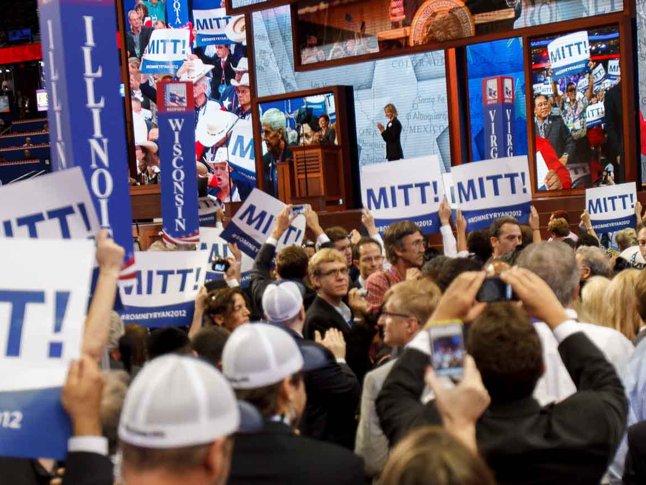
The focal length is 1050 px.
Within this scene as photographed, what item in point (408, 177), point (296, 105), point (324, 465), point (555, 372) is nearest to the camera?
point (324, 465)

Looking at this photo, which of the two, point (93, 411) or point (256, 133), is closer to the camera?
point (93, 411)

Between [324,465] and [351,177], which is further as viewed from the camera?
[351,177]

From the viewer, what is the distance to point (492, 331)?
2235mm

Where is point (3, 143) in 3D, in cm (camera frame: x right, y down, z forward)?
(-894, -278, 2958)

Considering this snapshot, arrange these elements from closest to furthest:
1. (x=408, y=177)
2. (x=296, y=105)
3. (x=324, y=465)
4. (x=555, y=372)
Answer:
(x=324, y=465) < (x=555, y=372) < (x=408, y=177) < (x=296, y=105)

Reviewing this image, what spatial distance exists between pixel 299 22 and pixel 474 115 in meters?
3.14

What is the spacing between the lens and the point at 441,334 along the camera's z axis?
2.14 metres

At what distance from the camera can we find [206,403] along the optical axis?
1740mm

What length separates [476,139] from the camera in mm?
16306

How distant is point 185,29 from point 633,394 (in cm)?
1795

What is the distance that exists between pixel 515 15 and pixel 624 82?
5.27 feet

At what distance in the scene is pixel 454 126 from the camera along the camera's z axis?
16.0 m

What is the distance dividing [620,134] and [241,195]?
8260 mm

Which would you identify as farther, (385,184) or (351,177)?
(351,177)

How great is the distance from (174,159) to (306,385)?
3566mm

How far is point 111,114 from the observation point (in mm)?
4226

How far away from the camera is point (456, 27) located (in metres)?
13.6

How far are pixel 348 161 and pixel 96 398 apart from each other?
13842mm

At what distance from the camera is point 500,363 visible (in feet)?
7.20

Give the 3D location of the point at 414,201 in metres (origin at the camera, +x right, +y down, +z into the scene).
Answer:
(0.67, -0.30, 7.69)

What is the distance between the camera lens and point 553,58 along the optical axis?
14106 mm

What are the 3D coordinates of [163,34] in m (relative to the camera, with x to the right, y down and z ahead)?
(-3.08, -4.00, 20.27)
